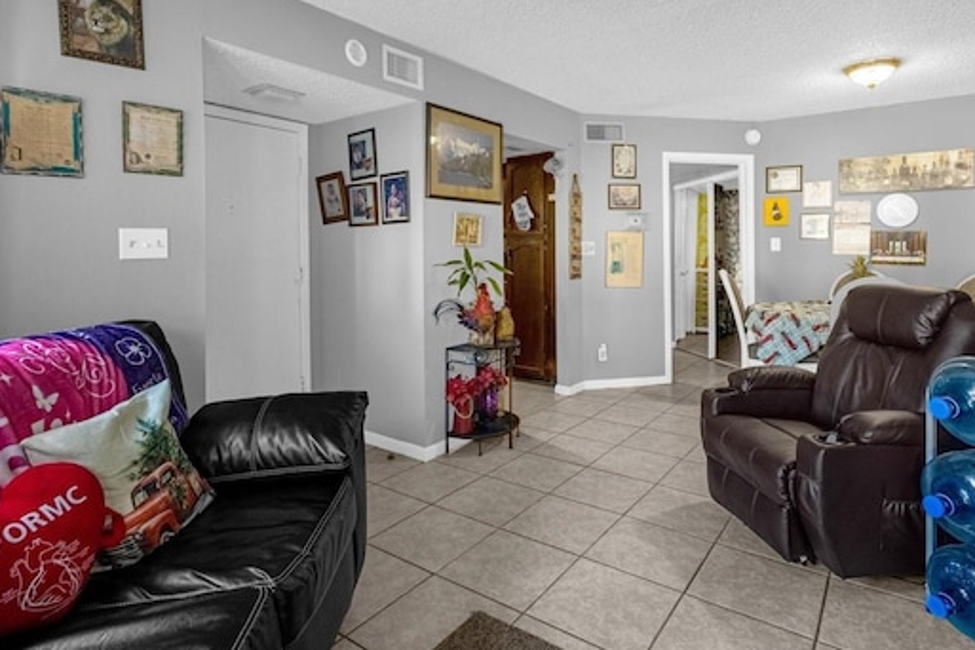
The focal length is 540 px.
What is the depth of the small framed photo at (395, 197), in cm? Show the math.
Endpoints: (395, 172), (396, 223)
True span ~ 32.5 cm
Span in the image = sqrt((396 - 395)**2 + (223 - 172)**2) = 51 px
Distance from the camera = focal length * true span / span in the image = 540 * 32.5 / 51 = 344.1 cm
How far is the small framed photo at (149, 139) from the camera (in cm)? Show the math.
Endpoints: (153, 104), (154, 175)
True span ~ 28.1 cm
Span in the image = sqrt((154 - 153)**2 + (175 - 104)**2) = 71 px
Distance from the camera = focal length * true span / span in the image = 540 * 28.1 / 71 = 213.7 cm
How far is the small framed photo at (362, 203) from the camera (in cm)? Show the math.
Endpoints: (363, 181), (363, 226)
True span ~ 29.9 cm
Span in the image = 226 - 181 = 45 px
Distance from the camera = focal length * true span / span in the image = 540 * 29.9 / 45 = 358.8 cm
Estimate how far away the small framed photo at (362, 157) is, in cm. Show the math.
Endpoints: (361, 130), (363, 179)
True span ~ 32.6 cm
Span in the image = sqrt((363 - 361)**2 + (179 - 130)**2) = 49 px
Distance from the camera = focal length * true span / span in the image = 540 * 32.6 / 49 = 359.3 cm
